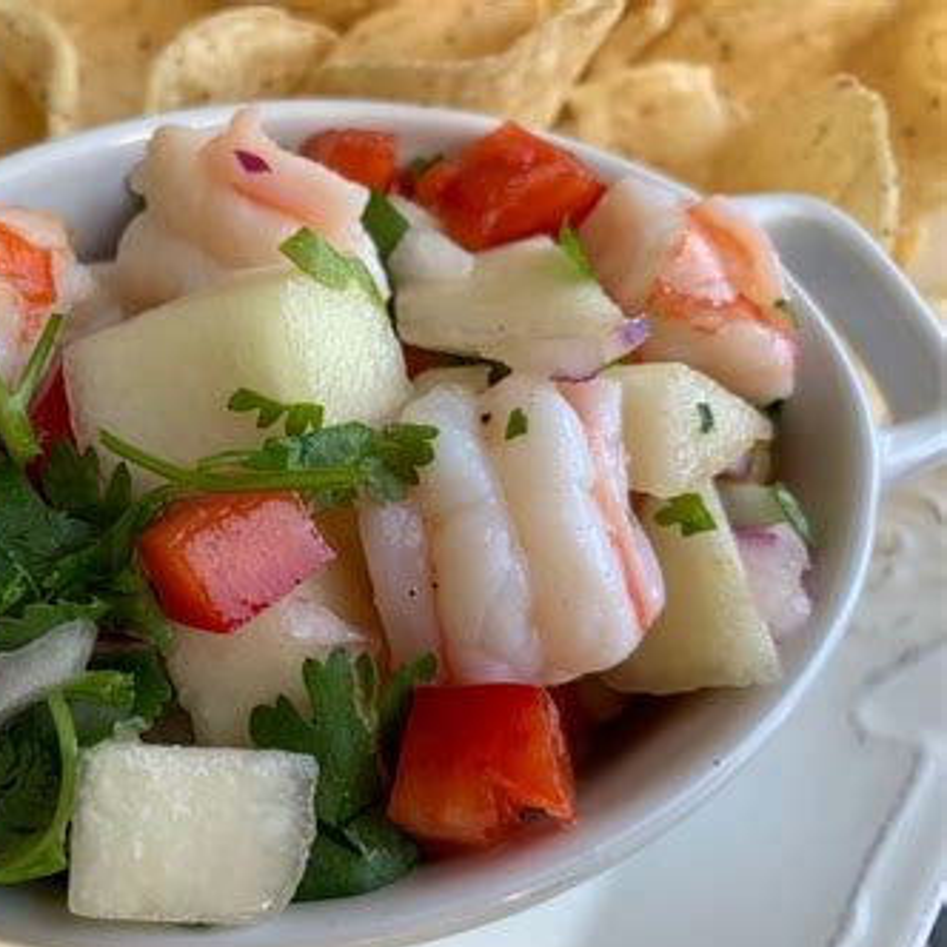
Prompt: Teleop here, how wide is the cooked shrimp at pixel (517,537) so I can set the jaws (cm)? Return JSON.
Response: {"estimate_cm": 2.8}

Prompt: What's the overall length of the diced pear at pixel (229,355) (cm)? Return JSON.
Response: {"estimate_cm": 3.2}

